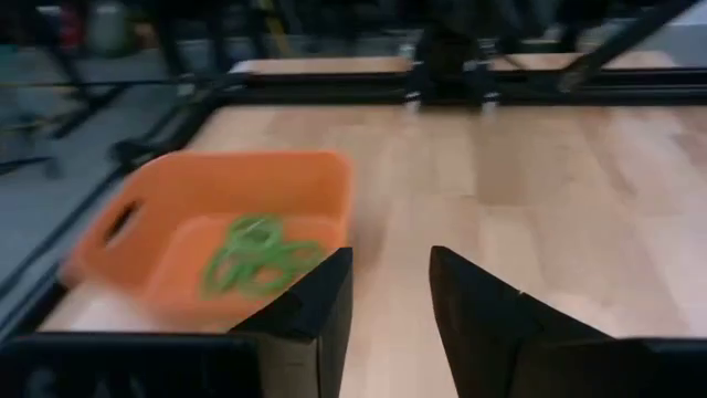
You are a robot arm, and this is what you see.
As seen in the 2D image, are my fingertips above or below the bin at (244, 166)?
below
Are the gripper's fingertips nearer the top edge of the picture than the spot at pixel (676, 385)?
yep
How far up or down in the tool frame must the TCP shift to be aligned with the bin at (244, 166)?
0.028 m down
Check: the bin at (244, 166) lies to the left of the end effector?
yep
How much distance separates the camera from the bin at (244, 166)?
0.340 m
